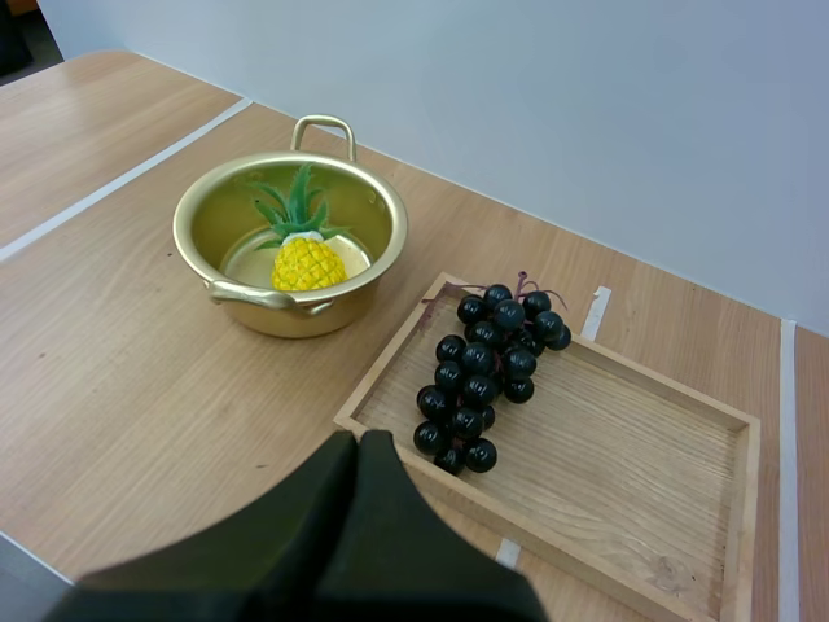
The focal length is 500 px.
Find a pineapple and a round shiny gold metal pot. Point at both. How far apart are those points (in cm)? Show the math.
Pineapple: at (306, 264), depth ~ 35.7 cm
Round shiny gold metal pot: at (214, 220), depth ~ 39.2 cm
Offset in the image plane ~ 8.9 cm
Depth offset = 39.2 - 35.7 = 3.5 cm
Straight-line distance = sqrt(offset in the image plane**2 + depth offset**2) = sqrt(8.9**2 + 3.5**2) = 9.6 cm
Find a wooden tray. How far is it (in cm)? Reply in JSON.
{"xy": [623, 478], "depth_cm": 33.6}
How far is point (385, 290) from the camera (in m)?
0.43
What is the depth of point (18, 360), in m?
0.35
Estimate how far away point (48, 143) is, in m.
0.50
